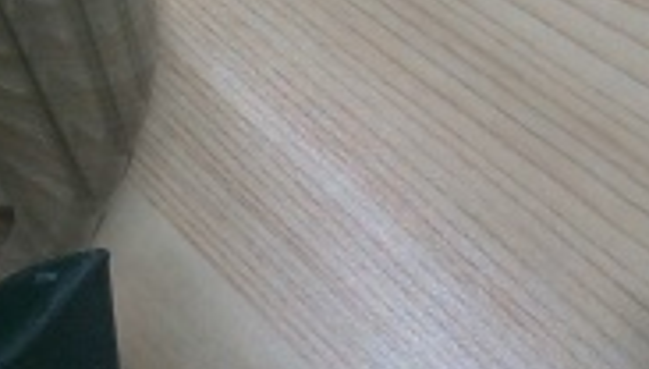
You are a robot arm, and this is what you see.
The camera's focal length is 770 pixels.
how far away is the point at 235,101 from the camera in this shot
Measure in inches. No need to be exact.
Approximately 5 inches.
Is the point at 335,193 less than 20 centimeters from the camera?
yes
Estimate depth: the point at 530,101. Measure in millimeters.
126 millimeters from the camera.
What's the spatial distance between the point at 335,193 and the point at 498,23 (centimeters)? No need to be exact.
About 4 centimeters apart.
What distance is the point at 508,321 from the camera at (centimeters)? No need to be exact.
Maybe 11 centimeters.
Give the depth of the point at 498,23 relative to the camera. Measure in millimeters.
Close to 136 millimeters.
